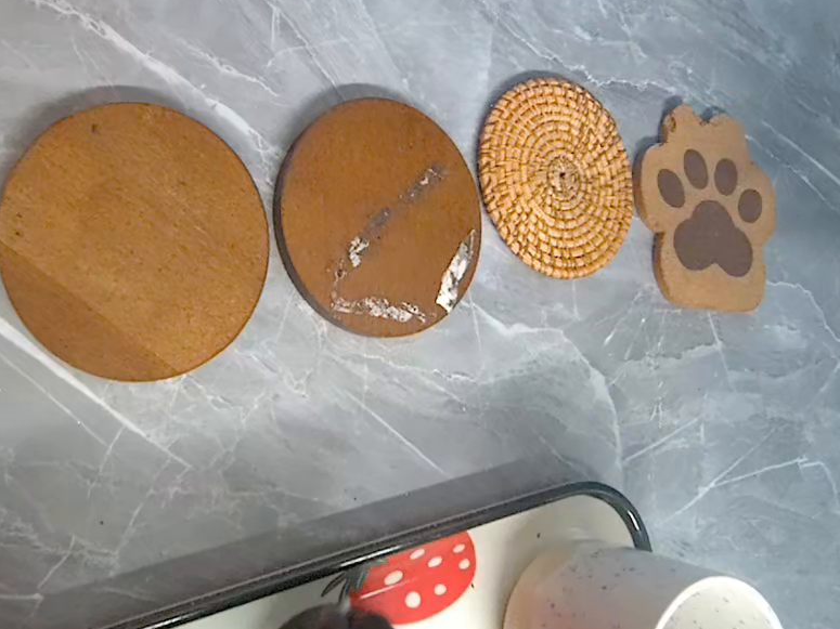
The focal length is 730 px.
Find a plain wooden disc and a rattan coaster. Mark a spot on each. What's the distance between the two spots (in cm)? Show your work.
Plain wooden disc: at (131, 217), depth ≈ 30.1 cm
Rattan coaster: at (557, 177), depth ≈ 40.8 cm
Offset across the image ≈ 20.7 cm
Depth offset = 40.8 - 30.1 = 10.7 cm
Straight-line distance = √(offset across the image² + depth offset²) = √(20.7² + 10.7²) = 23.3 cm
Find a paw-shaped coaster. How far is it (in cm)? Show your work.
Pixel: (701, 189)
Opposite edges: (706, 119), (706, 308)
Size in pixels = 308 - 119 = 189 px
Physical size ≈ 11.3 cm
Distance = focal length · physical size / size in pixels = 730 · 11.3 / 189 = 43.6 cm
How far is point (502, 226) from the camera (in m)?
0.387
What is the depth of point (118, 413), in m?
0.300
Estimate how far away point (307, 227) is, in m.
0.333
